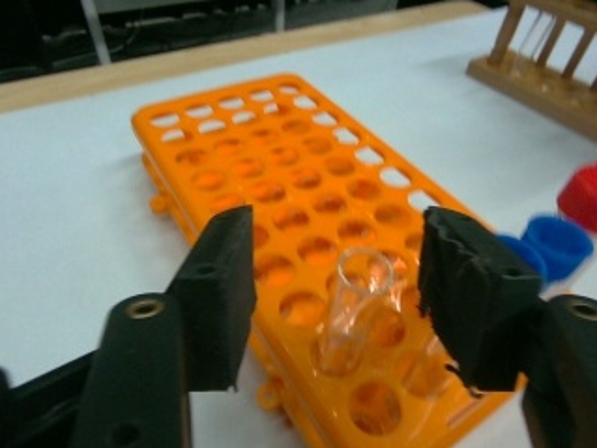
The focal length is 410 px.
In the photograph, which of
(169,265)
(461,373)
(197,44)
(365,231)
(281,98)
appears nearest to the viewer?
(461,373)

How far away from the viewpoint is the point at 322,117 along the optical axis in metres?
0.292

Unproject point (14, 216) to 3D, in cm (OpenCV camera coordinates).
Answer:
(-17.7, -0.5, 25.2)

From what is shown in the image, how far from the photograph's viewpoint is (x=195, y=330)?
0.253 ft

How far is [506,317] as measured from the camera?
2.85 inches

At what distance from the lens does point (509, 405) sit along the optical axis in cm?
18.5

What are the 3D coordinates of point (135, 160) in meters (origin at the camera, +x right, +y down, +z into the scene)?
(-0.119, -0.047, 0.298)

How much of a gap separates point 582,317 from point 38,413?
8.7 cm

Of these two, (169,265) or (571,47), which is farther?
(571,47)

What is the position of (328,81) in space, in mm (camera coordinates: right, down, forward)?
(29, -139, 398)

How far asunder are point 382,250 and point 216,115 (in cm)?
14.1

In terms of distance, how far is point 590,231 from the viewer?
0.111 meters

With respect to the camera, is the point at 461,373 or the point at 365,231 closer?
the point at 461,373

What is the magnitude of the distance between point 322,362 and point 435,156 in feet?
0.747

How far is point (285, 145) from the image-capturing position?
0.237 meters

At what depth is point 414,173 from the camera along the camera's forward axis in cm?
22.5

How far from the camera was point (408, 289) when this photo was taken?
0.558 feet

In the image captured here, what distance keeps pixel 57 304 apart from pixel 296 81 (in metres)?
0.208

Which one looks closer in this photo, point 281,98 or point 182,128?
point 182,128

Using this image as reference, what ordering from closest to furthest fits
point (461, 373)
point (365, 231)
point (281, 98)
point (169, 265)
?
point (461, 373), point (365, 231), point (169, 265), point (281, 98)

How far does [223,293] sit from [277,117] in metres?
0.211

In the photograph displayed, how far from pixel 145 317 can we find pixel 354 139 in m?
0.238

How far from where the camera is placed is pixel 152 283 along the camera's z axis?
0.223 metres
